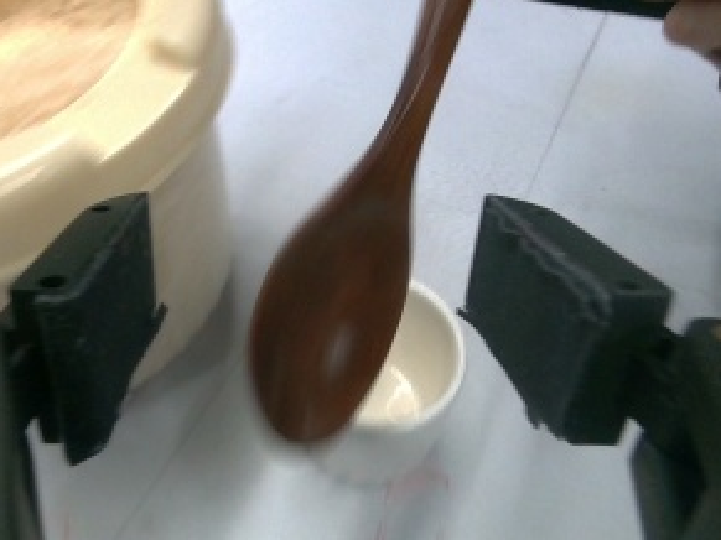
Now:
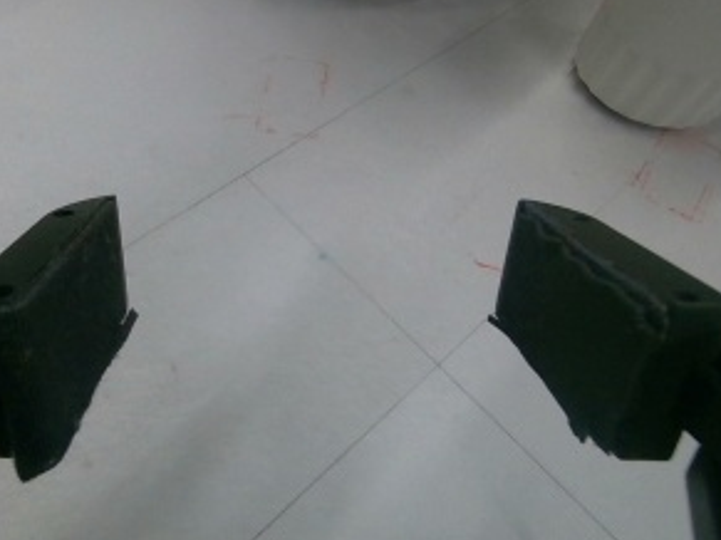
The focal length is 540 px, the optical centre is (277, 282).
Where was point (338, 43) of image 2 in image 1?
[78, 481]
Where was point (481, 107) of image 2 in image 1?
[221, 513]
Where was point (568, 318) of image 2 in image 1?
on the gripper
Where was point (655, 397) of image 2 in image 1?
on the gripper
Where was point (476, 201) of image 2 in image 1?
out of view
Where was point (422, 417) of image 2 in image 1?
out of view
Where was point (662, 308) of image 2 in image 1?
on the gripper
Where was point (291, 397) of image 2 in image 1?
out of view
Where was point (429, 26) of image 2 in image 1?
[163, 421]
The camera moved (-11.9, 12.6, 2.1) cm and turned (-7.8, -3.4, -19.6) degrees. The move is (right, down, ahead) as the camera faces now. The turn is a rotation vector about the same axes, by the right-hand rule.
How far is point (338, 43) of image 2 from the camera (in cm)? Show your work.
Match in image 1: (78, 481)
Lens distortion: small
With the camera's turn undone = (78, 481) rotated by (7.8, 3.4, 19.6) degrees = (79, 331)
Parallax in y = 331 − 43 = 288 px
Pixels from centre = 331 − 282 = 49 px
Depth = (focal length × move down − pixels from centre × move ahead) / parallax = (540 × 12.6 − 49 × 2.1) / 288 = (6804 − 102.9) / 288 = 6701.1 / 288 = 23.3 cm
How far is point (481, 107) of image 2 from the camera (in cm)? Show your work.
Match in image 1: (221, 513)
Lens distortion: small
With the camera's turn undone = (221, 513) rotated by (7.8, 3.4, 19.6) degrees = (196, 406)
Parallax in y = 406 − 107 = 299 px
Pixels from centre = 406 − 282 = 124 px
Depth = (focal length × move down − pixels from centre × move ahead) / parallax = (540 × 12.6 − 124 × 2.1) / 299 = (6804 − 260.4) / 299 = 6543.6 / 299 = 21.9 cm
